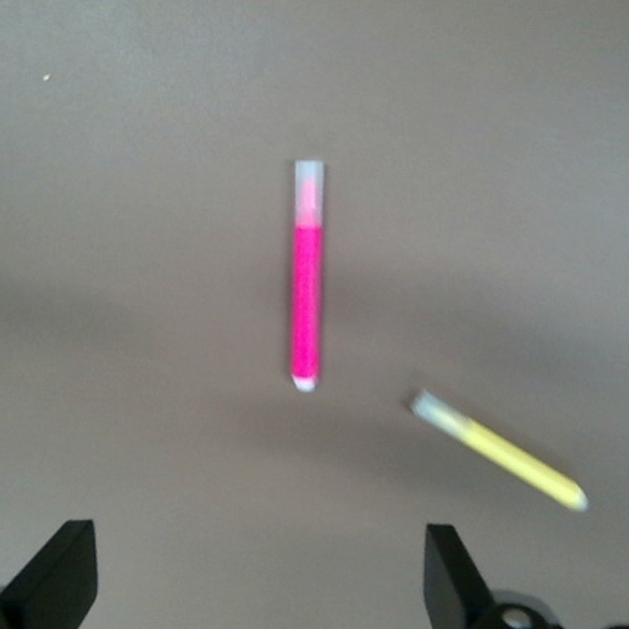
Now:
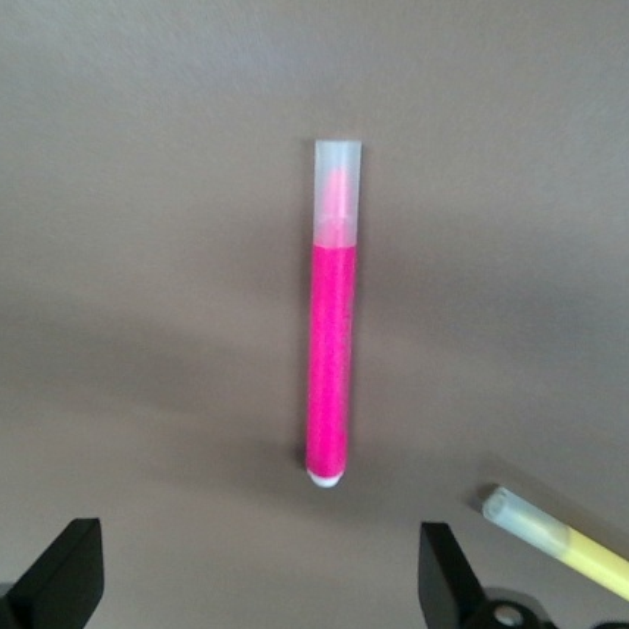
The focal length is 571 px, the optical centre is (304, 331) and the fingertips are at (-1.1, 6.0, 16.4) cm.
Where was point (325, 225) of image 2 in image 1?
[302, 212]
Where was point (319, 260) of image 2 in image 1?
[299, 234]
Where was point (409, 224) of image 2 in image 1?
[356, 213]
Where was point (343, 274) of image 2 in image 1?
[314, 243]
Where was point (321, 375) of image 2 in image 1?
[300, 309]
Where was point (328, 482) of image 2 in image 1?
[306, 383]
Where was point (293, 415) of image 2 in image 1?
[280, 344]
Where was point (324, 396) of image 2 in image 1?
[303, 322]
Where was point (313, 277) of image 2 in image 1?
[295, 245]
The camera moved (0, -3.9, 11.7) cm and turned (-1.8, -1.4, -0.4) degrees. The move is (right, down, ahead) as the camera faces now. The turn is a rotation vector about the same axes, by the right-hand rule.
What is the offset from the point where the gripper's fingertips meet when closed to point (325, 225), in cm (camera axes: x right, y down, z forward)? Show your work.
Match in image 1: (302, 212)
Lens distortion: small
With the camera's turn undone = (302, 212) rotated by (1.8, 1.4, 0.4) degrees = (317, 193)
Parallax in y = 193 - 225 = -32 px
Pixels from centre = 193 - 331 = -138 px
Depth = (focal length * move down - pixels from centre * move ahead) / parallax = (571 * (-3.9) - (-138) * 11.7) / (-32) = (-2226.9 - (-1614.6)) / (-32) = -612.3 / (-32) = 19.1 cm
Right of the camera = (x - centre x) * depth / focal length = (325 - 304) * 19.1 / 571 = 0.7 cm
Down from the camera = (y - centre y) * depth / focal length = (225 - 331) * 19.1 / 571 = -3.5 cm
From the fingertips = (right, down, depth) - fingertips = (0.7, -3.5, 19.1) - (-1.1, 6.0, 16.4) = (1.8, -9.5, 2.7) cm
Is that point where the fingertips would close? no
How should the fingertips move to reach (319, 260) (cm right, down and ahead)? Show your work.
Match in image 1: (299, 234)
Lens distortion: small
With the camera's turn undone = (299, 234) rotated by (1.8, 1.4, 0.4) degrees = (314, 215)
Parallax in y = 215 - 260 = -45 px
Pixels from centre = 215 - 331 = -116 px
Depth = (focal length * move down - pixels from centre * move ahead) / parallax = (571 * (-3.9) - (-116) * 11.7) / (-45) = (-2226.9 - (-1357.2)) / (-45) = -869.7 / (-45) = 19.3 cm
Right of the camera = (x - centre x) * depth / focal length = (319 - 304) * 19.3 / 571 = 0.5 cm
Down from the camera = (y - centre y) * depth / focal length = (260 - 331) * 19.3 / 571 = -2.4 cm
From the fingertips = (right, down, depth) - fingertips = (0.5, -2.4, 19.3) - (-1.1, 6.0, 16.4) = (1.6, -8.4, 2.9) cm
Is that point where the fingertips would close? no
